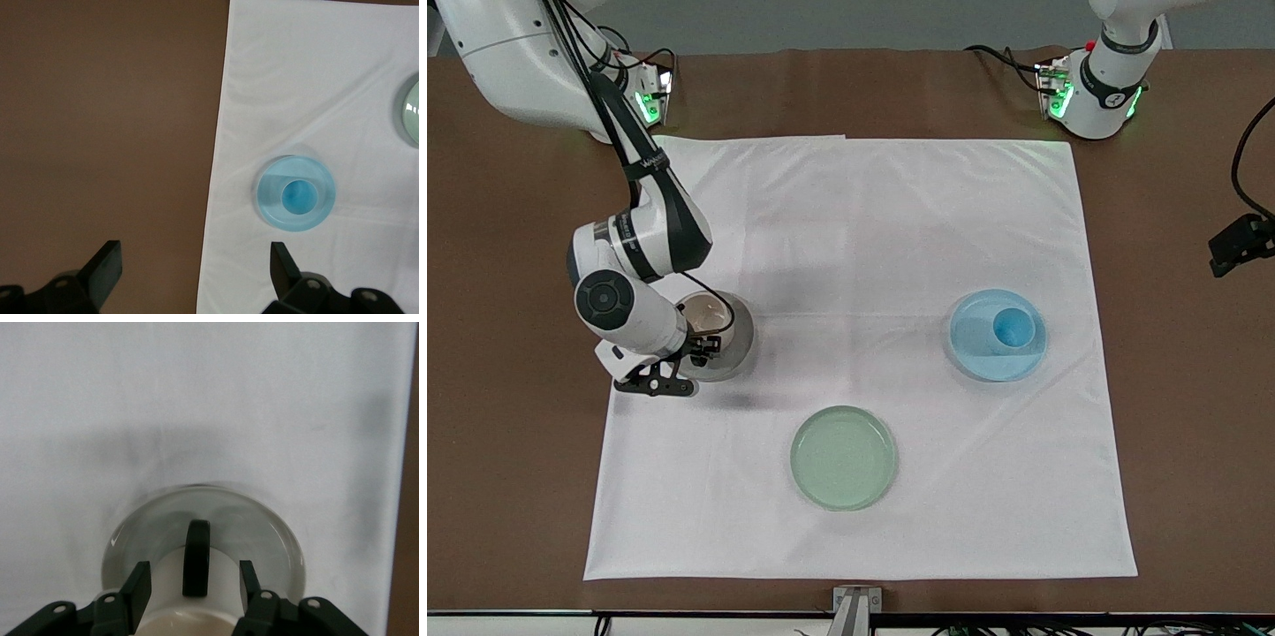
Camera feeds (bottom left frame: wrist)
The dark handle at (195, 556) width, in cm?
Somewhere near 1.6 centimeters.
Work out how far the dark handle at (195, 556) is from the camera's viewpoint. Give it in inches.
I'd estimate 6.4 inches.
